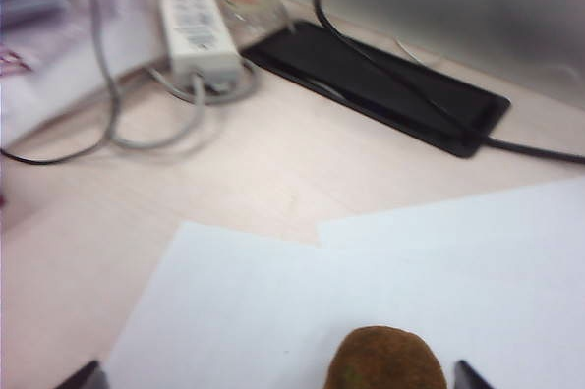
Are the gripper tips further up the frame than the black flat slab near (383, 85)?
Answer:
No
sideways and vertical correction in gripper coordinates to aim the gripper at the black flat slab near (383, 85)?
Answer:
65 mm to the right and 61 mm down
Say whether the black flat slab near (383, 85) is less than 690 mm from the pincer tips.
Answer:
Yes
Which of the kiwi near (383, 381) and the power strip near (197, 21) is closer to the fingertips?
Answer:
kiwi
